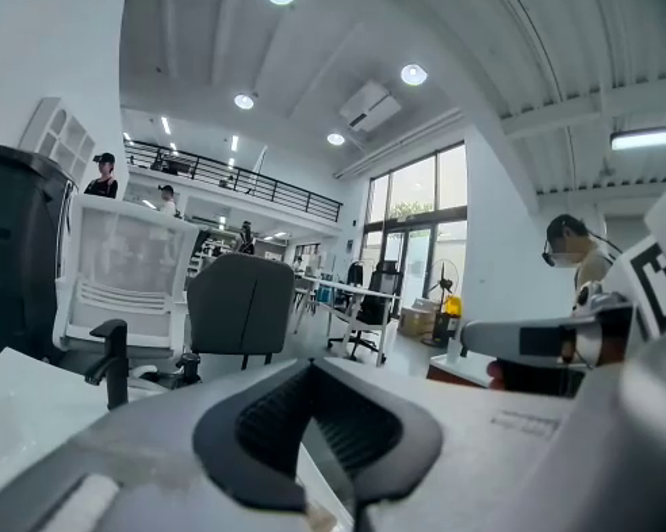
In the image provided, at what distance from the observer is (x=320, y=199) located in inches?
259.32

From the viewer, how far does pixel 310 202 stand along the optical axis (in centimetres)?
644.5

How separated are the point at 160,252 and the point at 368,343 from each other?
2152mm

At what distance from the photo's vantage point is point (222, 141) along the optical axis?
16.177 feet

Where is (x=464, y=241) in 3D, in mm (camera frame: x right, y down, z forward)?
(2596, -448, 3705)

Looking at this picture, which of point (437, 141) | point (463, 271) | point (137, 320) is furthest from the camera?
point (437, 141)

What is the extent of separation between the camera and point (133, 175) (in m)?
3.424

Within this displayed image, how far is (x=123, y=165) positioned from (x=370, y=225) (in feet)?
19.511

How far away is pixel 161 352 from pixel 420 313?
367.2 cm

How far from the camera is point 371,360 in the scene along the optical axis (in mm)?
2036

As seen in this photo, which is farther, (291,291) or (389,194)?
(389,194)

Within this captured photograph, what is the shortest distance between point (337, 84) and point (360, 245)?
4323 millimetres

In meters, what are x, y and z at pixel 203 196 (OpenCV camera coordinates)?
(-3.446, -1.858, 4.614)

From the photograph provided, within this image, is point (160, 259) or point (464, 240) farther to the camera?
point (464, 240)

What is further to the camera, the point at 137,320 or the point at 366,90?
the point at 366,90

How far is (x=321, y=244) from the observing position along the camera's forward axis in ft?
22.873

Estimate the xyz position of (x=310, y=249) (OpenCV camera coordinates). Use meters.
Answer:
(-0.797, -0.583, 7.274)

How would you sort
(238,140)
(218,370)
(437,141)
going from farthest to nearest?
(238,140)
(437,141)
(218,370)

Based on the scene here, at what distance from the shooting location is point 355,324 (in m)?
1.724

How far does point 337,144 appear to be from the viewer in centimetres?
544.7

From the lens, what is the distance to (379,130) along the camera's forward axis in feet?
17.248

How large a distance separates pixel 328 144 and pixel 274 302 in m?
6.884

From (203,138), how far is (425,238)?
6.652 metres
